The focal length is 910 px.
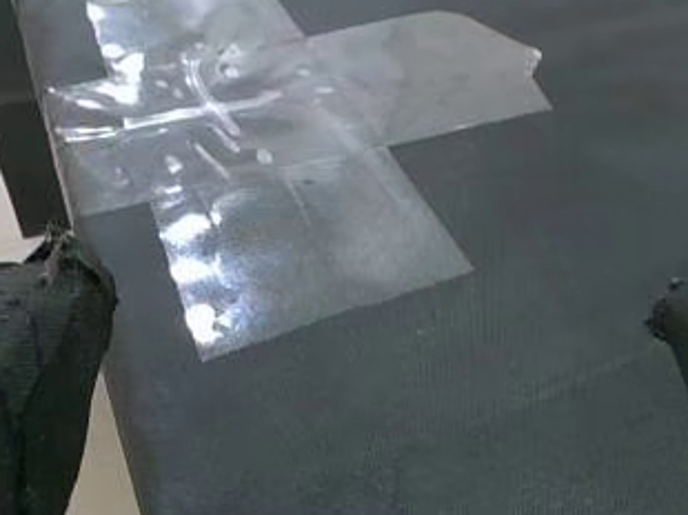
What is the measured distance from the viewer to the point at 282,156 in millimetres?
222

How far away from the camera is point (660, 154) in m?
0.22

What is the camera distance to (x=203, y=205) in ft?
0.69

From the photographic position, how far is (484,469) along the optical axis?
160 millimetres

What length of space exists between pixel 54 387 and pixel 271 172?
0.14m

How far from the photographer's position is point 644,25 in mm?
268

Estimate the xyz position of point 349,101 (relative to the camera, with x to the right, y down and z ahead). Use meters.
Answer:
(0.001, -0.042, 0.239)

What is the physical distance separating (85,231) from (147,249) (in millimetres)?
16

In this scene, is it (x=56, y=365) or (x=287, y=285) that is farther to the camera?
(x=287, y=285)

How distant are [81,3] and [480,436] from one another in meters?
0.19

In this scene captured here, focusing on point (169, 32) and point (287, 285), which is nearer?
point (287, 285)

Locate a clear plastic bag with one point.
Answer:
(274, 152)

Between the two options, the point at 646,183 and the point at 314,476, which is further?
the point at 646,183

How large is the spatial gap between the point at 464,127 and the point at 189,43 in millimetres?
87

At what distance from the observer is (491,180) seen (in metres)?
0.21

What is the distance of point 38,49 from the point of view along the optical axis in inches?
10.25

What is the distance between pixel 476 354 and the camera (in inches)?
7.02

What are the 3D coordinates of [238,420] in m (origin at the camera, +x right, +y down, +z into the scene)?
(-0.019, 0.029, 0.166)
